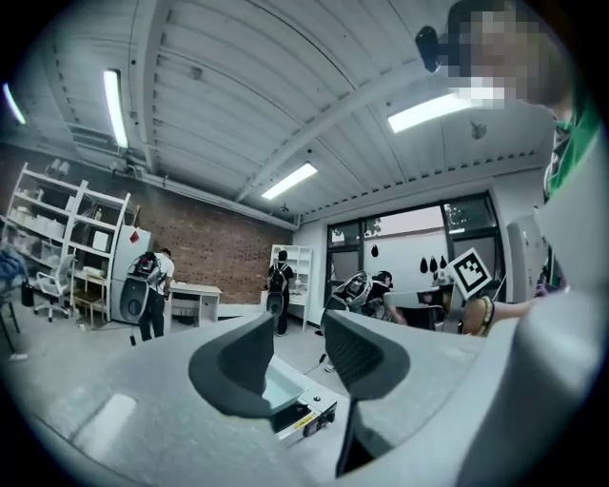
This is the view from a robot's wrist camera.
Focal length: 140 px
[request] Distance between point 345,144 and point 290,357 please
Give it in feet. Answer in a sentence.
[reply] The direct distance between point 345,144 and point 290,357 works out to 10 ft.
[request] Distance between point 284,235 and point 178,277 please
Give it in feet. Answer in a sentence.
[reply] The direct distance between point 284,235 and point 178,277 works out to 10 ft.
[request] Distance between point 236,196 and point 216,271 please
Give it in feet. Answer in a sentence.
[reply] The direct distance between point 236,196 and point 216,271 works out to 6 ft.
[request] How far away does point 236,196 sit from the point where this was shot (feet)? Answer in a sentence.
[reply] Point 236,196 has a depth from the camera of 11 ft.
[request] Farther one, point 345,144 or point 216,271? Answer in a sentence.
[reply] Between point 345,144 and point 216,271, the one lying at greater depth is point 216,271.
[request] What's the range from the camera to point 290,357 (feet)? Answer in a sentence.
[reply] Along the camera's viewing axis, point 290,357 is 6 ft out.
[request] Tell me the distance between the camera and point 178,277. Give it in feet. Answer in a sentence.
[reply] The scene depth at point 178,277 is 8 ft.
